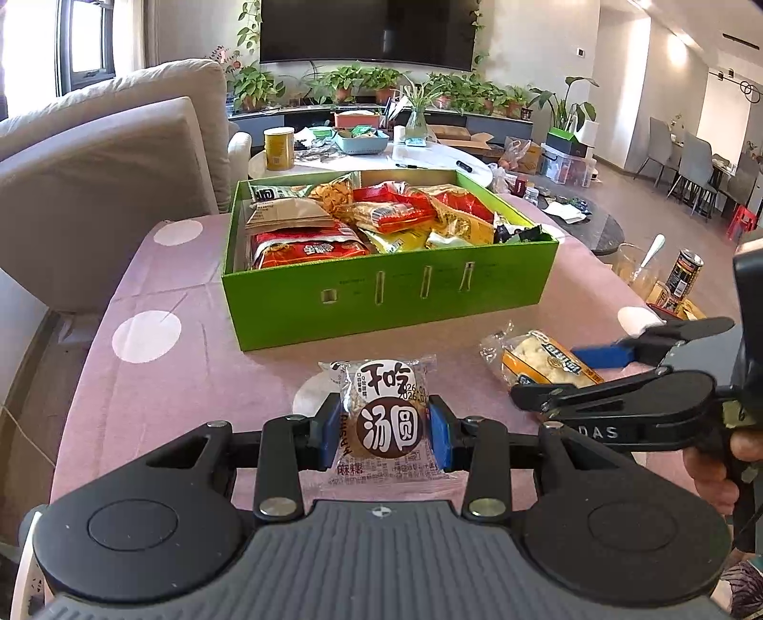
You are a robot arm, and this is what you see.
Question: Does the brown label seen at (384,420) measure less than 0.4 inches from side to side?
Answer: no

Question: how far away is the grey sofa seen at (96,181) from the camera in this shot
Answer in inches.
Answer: 15.4

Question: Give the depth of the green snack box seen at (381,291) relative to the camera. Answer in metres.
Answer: 0.261

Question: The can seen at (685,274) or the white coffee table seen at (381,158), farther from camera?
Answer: white coffee table

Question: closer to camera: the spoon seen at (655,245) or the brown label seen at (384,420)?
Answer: brown label

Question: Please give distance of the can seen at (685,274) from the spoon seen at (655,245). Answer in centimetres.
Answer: 7.6

